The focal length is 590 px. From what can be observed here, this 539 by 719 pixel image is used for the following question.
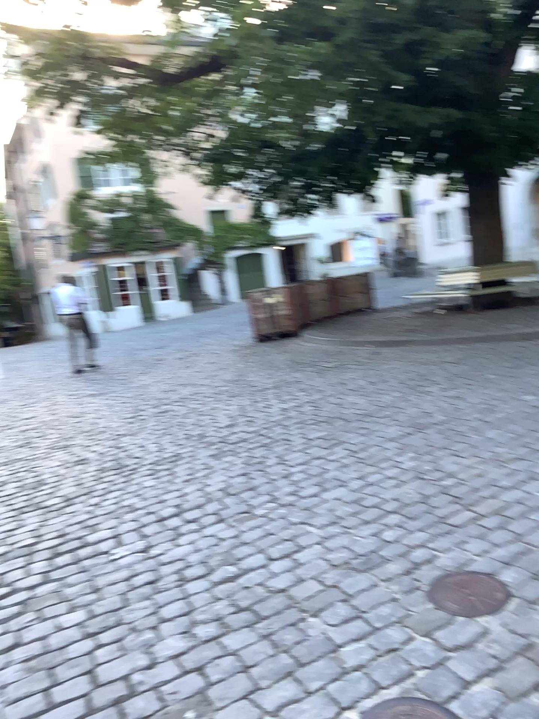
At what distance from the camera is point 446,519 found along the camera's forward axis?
2.89 m

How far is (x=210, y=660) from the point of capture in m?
2.08

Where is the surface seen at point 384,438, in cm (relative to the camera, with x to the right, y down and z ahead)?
(84, 62, 428)

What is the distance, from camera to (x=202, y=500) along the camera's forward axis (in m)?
3.58

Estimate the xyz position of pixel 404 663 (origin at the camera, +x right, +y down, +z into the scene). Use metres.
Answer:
(0.44, 1.01, 1.92)

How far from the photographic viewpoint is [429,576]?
2.41 metres

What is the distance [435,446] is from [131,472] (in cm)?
215

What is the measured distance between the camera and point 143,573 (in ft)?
9.15

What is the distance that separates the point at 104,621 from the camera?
244 cm

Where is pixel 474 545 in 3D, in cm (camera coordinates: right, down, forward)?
(91, 85, 262)

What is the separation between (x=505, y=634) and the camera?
200 centimetres

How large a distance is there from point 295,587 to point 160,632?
566 mm

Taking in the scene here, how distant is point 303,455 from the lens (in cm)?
414

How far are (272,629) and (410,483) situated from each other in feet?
4.80

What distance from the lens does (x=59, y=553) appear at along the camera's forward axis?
3.12 meters

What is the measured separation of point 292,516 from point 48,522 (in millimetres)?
1507
